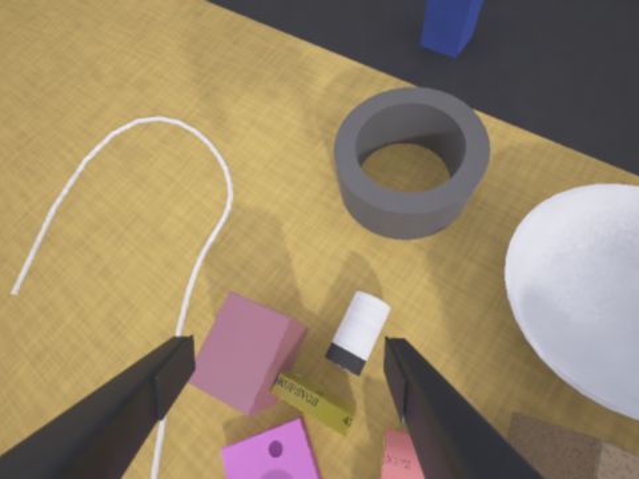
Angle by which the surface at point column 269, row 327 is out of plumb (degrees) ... 90
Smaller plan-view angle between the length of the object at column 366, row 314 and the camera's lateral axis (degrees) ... 62
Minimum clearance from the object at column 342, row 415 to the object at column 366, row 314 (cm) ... 1.9
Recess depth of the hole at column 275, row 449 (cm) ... 0.7
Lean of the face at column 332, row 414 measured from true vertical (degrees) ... 89
